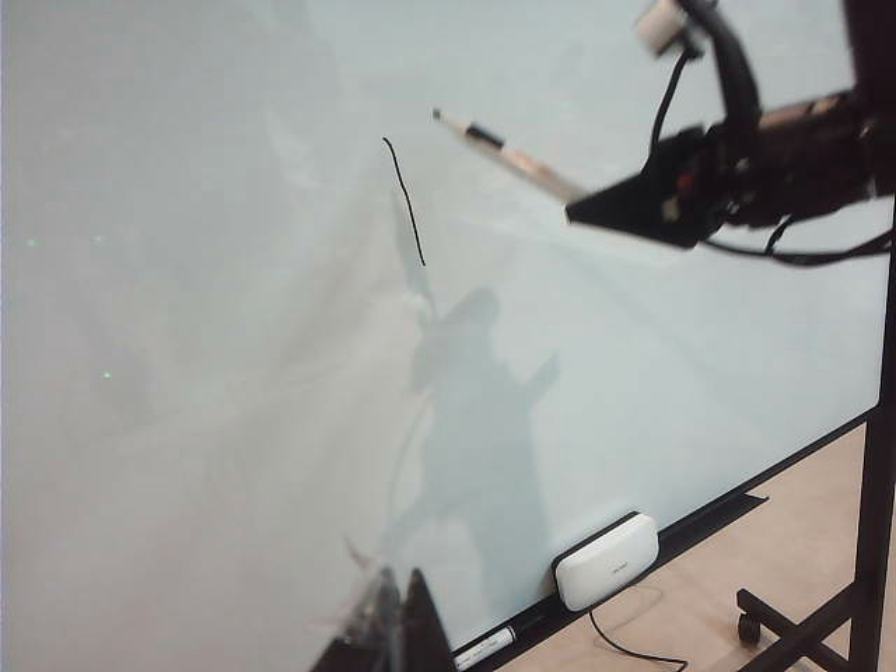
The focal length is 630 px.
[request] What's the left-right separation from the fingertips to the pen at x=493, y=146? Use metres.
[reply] 0.027 metres to the right
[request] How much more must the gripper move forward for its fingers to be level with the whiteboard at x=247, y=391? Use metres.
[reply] 0.334 metres
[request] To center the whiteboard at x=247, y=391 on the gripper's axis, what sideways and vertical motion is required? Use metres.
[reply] 0.155 metres to the left and 0.189 metres down
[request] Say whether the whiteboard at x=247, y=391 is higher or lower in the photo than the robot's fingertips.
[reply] Higher
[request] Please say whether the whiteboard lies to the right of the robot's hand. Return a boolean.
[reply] False
